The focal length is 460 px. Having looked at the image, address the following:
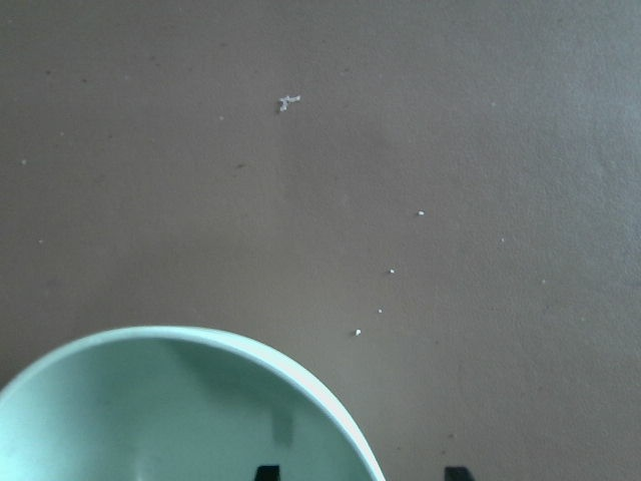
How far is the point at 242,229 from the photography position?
7.20 inches

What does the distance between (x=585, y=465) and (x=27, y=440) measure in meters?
0.191

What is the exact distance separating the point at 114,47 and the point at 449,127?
137 millimetres

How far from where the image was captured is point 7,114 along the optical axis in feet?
0.635

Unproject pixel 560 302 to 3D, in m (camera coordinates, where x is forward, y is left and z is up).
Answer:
(0.169, -0.087, -0.023)

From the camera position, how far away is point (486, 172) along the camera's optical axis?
0.172m

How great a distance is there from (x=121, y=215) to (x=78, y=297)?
0.039 meters

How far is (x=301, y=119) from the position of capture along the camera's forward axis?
17.9cm

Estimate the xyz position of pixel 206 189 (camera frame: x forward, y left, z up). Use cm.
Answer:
(18.4, 4.6, 2.0)

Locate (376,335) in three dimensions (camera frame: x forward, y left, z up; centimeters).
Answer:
(17.8, -2.1, -3.7)

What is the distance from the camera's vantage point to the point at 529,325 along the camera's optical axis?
0.561ft

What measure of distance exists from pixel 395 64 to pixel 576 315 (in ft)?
0.375

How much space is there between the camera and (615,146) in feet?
0.545

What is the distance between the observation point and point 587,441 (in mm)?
169

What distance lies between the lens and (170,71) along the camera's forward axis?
0.607 feet

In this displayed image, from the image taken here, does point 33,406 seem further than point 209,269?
No

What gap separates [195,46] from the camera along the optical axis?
18.4cm

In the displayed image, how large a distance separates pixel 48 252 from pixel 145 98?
0.076 meters

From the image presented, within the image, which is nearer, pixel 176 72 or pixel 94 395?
pixel 94 395

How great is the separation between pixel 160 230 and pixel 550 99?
0.514ft

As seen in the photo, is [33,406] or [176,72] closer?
[33,406]
